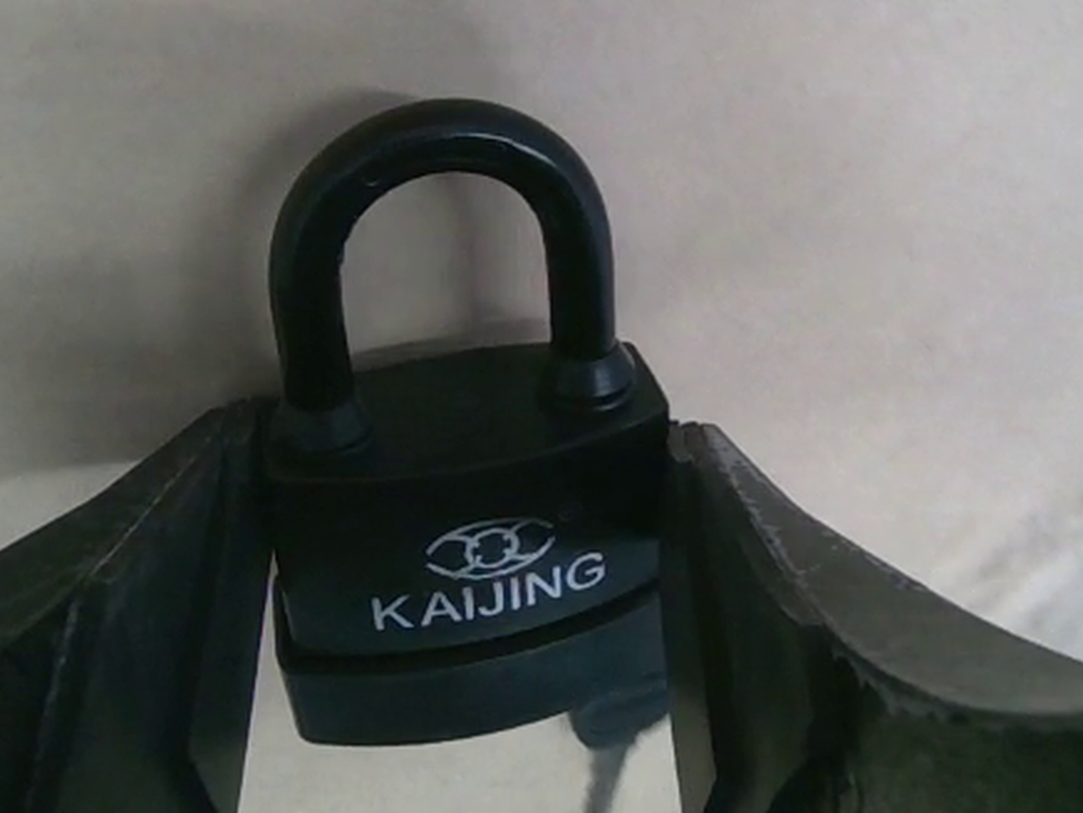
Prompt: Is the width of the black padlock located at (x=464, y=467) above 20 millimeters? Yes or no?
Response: Yes

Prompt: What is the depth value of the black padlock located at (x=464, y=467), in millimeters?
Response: Roughly 129 millimeters

